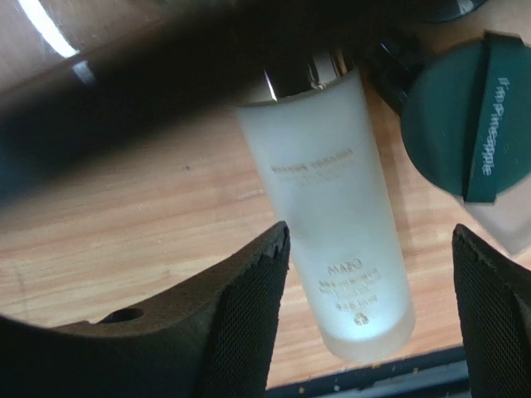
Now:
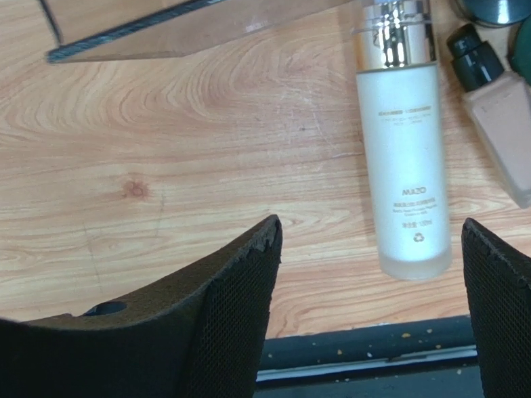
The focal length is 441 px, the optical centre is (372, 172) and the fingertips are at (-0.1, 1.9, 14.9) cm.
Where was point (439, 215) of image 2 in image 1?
[386, 286]
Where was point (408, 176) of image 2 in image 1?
[333, 248]
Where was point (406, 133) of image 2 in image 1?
[317, 195]
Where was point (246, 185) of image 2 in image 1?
[128, 246]
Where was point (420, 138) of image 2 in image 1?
[341, 197]
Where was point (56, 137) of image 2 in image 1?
out of view
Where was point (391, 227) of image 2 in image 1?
[323, 306]
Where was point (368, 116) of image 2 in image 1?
[263, 166]
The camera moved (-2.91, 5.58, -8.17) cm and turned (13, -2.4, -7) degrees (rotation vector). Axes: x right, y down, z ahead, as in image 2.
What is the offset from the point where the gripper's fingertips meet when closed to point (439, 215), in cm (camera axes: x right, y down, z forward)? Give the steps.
Same point in image 1: (386, 286)
Lens distortion: small
Corrected for the turn = (386, 286) rotated by (-13, 2.4, 7) degrees = (385, 404)
Shift in y = 404 - 215 = 189 px
Pixels from centre = 404 - 172 = 232 px
Depth = (focal length * move down - pixels from centre * move ahead) / shift = (441 * 5.58 - 232 * (-8.17)) / 189 = (2460.78 - (-1895.44)) / 189 = 4356.22 / 189 = 23.0 cm
Right of the camera = (x - centre x) * depth / focal length = (439 - 372) * 23.0 / 441 = 3.5 cm
Down from the camera = (y - centre y) * depth / focal length = (215 - 172) * 23.0 / 441 = 2.2 cm
Offset = (right, down, depth) - fingertips = (3.5, 2.2, 23.0) - (-0.1, 1.9, 14.9) = (3.6, 0.3, 8.1) cm
Would the fingertips close on that exact spot? no
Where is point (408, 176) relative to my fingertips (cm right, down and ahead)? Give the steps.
Same point in image 1: (333, 248)
Lens distortion: small
Corrected for the turn = (333, 248) rotated by (-13, 2.4, 7) degrees = (334, 352)
Shift in y = 352 - 176 = 176 px
Pixels from centre = 352 - 172 = 180 px
Depth = (focal length * move down - pixels from centre * move ahead) / shift = (441 * 5.58 - 180 * (-8.17)) / 176 = (2460.78 - (-1470.6)) / 176 = 3931.38 / 176 = 22.3 cm
Right of the camera = (x - centre x) * depth / focal length = (408 - 372) * 22.3 / 441 = 1.8 cm
Down from the camera = (y - centre y) * depth / focal length = (176 - 172) * 22.3 / 441 = 0.2 cm
Offset = (right, down, depth) - fingertips = (1.8, 0.2, 22.3) - (-0.1, 1.9, 14.9) = (1.9, -1.7, 7.4) cm
Would the fingertips close on that exact spot? no
